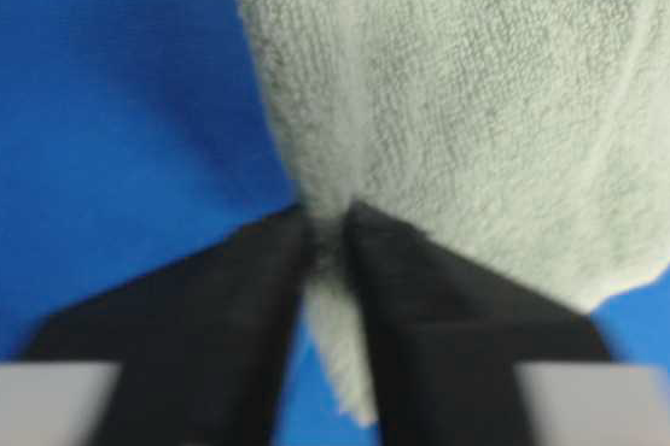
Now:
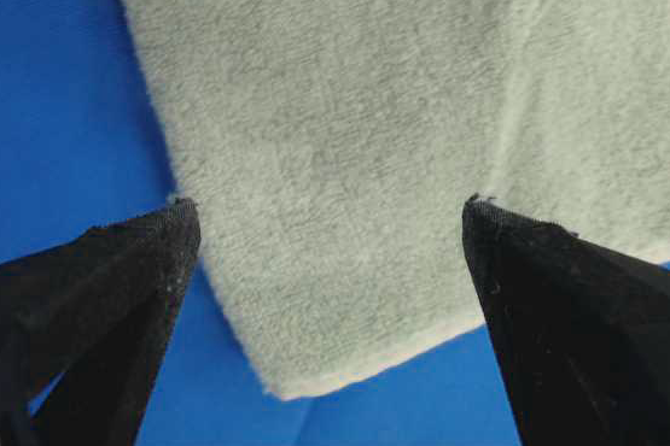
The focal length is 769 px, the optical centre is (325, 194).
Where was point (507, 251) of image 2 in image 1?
on the gripper
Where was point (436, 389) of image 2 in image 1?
hidden
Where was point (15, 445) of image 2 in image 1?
on the gripper
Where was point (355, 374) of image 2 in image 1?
hidden
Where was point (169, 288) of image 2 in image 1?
on the gripper
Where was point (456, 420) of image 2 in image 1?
hidden
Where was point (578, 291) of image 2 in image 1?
on the gripper
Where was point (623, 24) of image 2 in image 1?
out of view
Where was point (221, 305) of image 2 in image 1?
hidden
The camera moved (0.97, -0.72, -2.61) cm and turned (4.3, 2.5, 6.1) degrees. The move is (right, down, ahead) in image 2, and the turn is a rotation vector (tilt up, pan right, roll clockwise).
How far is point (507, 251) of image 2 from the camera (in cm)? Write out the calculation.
In image 1: it moves with the camera, so can't triangulate
Estimated depth: about 13.4 cm
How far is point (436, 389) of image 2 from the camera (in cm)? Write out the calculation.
In image 1: hidden, so can't triangulate
Estimated depth: about 27.0 cm
